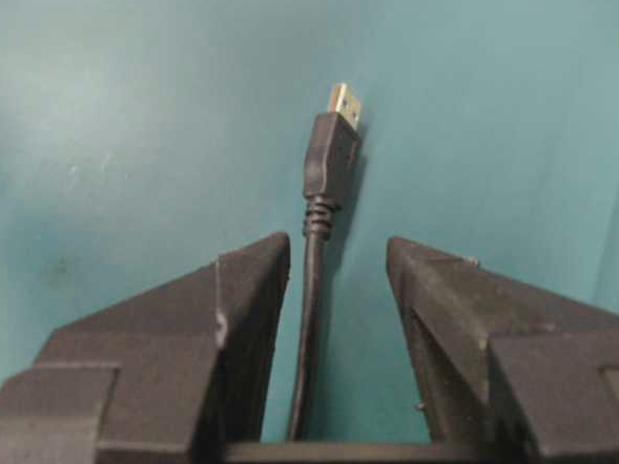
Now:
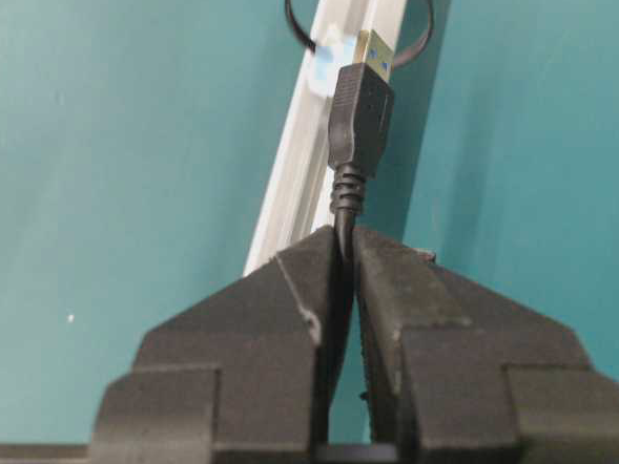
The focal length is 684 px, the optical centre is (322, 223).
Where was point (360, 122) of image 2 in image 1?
moved
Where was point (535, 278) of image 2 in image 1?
out of view
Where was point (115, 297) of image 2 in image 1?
out of view
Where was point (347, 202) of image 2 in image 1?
moved
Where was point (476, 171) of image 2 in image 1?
out of view
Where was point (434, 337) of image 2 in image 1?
on the gripper
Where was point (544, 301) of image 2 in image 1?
out of view
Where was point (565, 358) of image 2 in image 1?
on the gripper
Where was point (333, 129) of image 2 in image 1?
moved
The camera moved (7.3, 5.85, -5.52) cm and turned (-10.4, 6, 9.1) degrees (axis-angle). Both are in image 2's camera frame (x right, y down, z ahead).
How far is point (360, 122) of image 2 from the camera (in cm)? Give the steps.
In image 1: it moved, so can't triangulate
Estimated depth ≈ 16.1 cm
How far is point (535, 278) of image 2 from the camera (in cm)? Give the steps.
In image 1: out of view, so can't triangulate
Estimated depth ≈ 24.2 cm
